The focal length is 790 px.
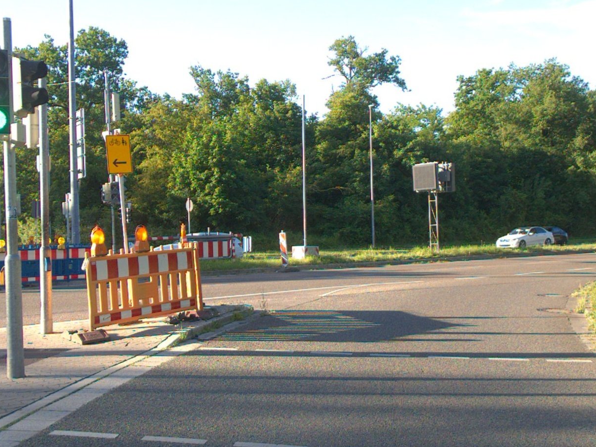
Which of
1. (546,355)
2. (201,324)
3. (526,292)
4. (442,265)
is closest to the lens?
(546,355)

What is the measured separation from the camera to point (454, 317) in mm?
13091

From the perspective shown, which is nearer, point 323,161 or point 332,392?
point 332,392

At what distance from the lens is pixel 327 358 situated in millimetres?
9107

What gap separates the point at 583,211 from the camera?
7567 cm

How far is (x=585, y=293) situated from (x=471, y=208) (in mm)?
52476

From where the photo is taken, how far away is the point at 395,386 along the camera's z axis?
304 inches

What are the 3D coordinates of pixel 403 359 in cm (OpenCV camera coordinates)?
(121, 148, 915)

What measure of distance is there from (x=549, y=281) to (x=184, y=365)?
1455cm

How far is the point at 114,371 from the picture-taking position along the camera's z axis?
8208 mm

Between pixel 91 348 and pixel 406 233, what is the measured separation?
177ft

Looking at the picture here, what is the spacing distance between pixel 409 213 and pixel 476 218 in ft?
26.1

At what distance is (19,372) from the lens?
7.88 m

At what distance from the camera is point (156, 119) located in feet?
199

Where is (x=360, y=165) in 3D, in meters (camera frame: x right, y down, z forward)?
(4.93, -4.35, 63.05)

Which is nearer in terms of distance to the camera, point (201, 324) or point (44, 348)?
point (44, 348)

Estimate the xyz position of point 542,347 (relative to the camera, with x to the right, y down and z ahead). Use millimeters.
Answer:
(3078, 1486, 10133)

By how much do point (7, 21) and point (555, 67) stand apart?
79.1 meters

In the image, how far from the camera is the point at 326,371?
27.3 feet

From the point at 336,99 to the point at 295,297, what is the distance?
5287 cm

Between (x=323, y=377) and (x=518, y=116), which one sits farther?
(x=518, y=116)

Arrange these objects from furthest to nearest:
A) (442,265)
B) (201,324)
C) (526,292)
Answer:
(442,265), (526,292), (201,324)

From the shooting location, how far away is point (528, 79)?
259ft
